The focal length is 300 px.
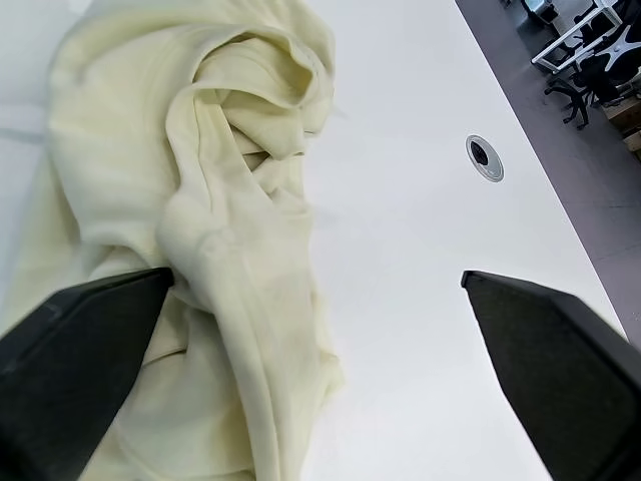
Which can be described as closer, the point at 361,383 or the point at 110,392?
the point at 110,392

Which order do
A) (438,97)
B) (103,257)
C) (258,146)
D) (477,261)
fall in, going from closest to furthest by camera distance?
(103,257) < (258,146) < (477,261) < (438,97)

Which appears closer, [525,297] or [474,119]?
[525,297]

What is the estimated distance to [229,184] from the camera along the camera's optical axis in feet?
0.375

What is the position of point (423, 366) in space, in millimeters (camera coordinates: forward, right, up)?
(196, 66, -70)

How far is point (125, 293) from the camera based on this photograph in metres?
0.077

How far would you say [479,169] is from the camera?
1.052 feet

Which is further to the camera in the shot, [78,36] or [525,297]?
[78,36]

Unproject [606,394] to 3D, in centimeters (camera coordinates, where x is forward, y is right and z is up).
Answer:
(4.9, 4.7, -2.2)

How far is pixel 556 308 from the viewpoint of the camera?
0.062 m

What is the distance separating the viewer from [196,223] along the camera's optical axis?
0.093 metres

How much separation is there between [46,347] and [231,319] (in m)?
0.045

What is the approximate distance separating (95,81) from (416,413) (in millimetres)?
224

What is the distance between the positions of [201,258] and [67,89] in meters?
0.092

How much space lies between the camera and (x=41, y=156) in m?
0.125

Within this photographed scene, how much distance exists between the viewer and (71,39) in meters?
0.121

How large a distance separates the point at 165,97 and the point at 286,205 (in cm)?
6.8

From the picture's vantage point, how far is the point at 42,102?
13.2 cm

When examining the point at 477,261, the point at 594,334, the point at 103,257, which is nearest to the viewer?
the point at 594,334

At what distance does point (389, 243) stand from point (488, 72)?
376mm

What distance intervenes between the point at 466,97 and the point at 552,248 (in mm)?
201

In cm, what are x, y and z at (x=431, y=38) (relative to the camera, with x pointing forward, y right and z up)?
(37.6, 13.7, 27.0)

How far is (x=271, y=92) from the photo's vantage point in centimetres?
14.2
